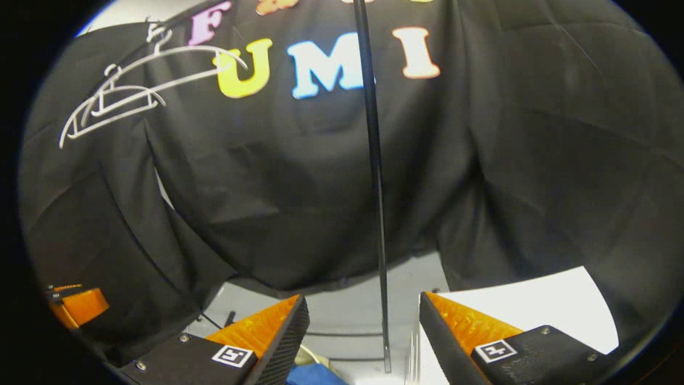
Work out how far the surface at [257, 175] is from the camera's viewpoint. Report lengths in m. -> 0.997 m.
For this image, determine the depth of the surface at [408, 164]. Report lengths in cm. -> 101.8 cm.
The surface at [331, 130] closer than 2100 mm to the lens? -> Yes.
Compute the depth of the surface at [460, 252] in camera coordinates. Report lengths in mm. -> 1115 mm.
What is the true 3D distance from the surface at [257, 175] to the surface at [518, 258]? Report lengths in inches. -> 46.3 in.
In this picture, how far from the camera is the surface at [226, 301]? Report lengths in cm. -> 107.4 cm.
